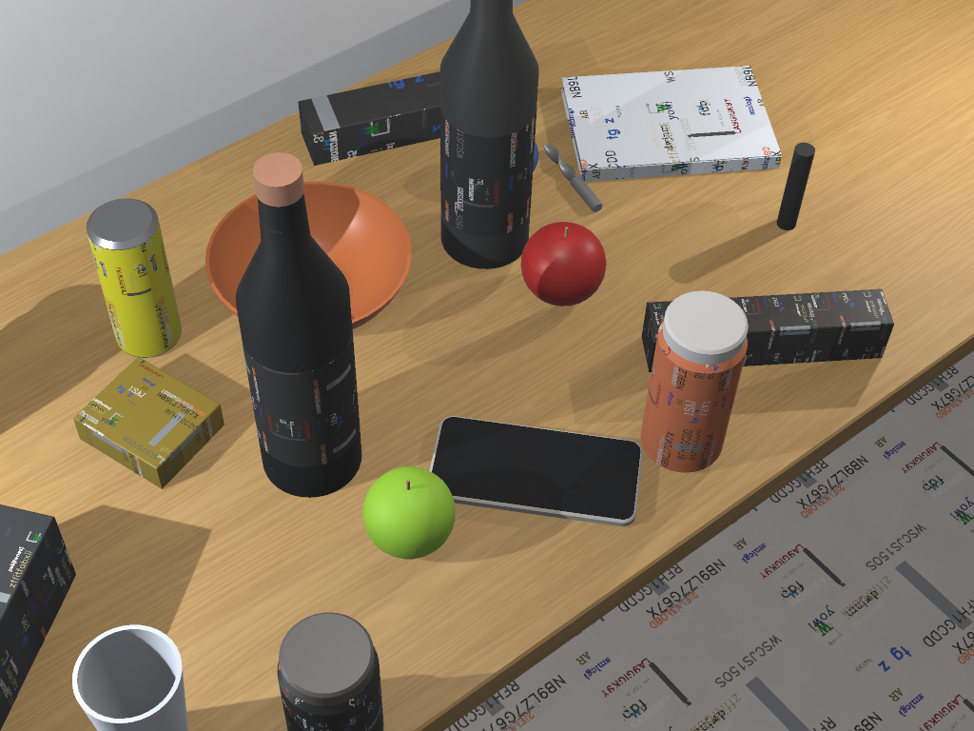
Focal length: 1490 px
Estimate depth: the cylinder @ (x=795, y=186). Measure in inches. Format: JSON
=> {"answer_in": 49.6}
Along the viewing direction, how far away is the surface at (x=884, y=140)? Measure in inches. Format: JSON
=> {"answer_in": 54.2}
Report the depth value at the can @ (x=134, y=276). Measure in inches. Format: JSON
=> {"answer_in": 44.0}
How far are the box @ (x=149, y=422) and the surface at (x=295, y=679) from each other? Measure in inches. Format: JSON
=> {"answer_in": 11.8}
What depth does the camera see the box @ (x=149, y=422) at? Measure in inches. Format: JSON
=> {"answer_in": 44.2}
Relative to the camera, is the surface at (x=173, y=440) nearer than the surface at (x=295, y=679)? Format: JSON
=> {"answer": false}
camera to the surface at (x=37, y=582) distance pls
Measure in inches. Format: JSON
=> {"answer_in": 39.5}
